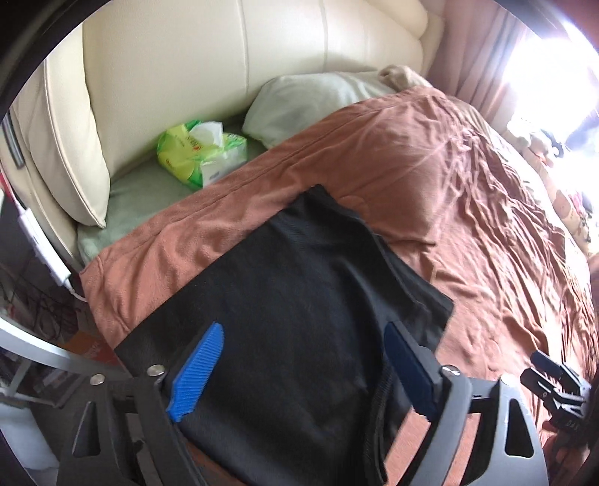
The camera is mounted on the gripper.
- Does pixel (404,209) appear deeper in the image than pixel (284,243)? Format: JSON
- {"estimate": true}
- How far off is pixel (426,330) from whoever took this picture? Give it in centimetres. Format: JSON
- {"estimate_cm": 20.5}
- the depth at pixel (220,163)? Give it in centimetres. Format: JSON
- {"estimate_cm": 26.1}
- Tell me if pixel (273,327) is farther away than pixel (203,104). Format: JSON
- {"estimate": false}
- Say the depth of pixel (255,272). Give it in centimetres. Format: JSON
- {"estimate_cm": 19.3}
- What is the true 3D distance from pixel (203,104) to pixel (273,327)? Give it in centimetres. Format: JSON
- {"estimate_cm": 32.8}
